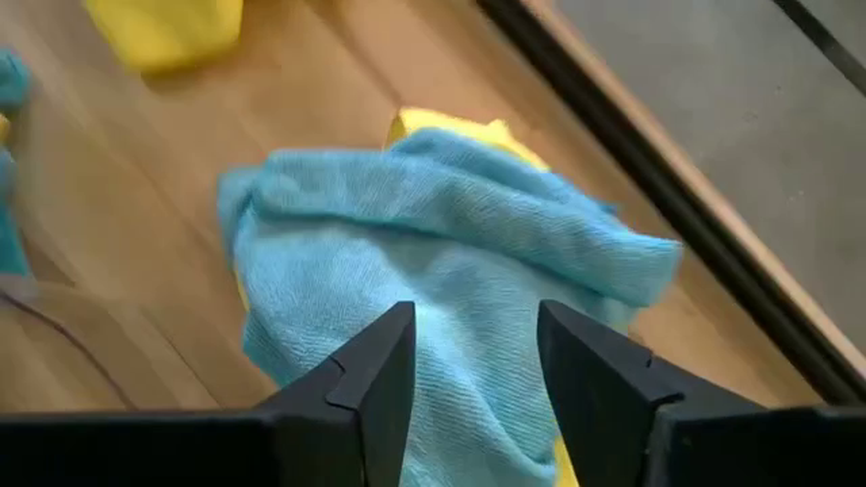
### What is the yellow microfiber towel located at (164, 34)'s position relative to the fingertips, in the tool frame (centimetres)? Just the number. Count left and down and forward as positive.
(+18.7, -8.4, +20.8)

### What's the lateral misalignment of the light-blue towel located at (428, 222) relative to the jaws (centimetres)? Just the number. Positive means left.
+1.7

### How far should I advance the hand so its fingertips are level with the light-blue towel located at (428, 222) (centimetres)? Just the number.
11.0

